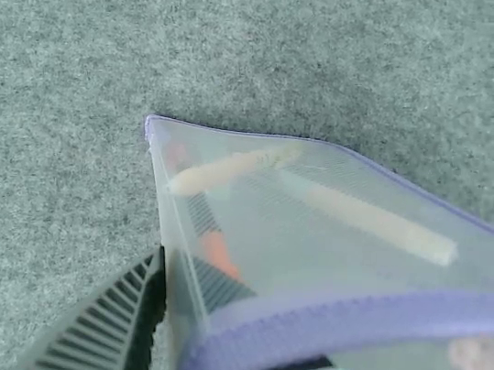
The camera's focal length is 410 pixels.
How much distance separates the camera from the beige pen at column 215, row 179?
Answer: Approximately 8.6 in.
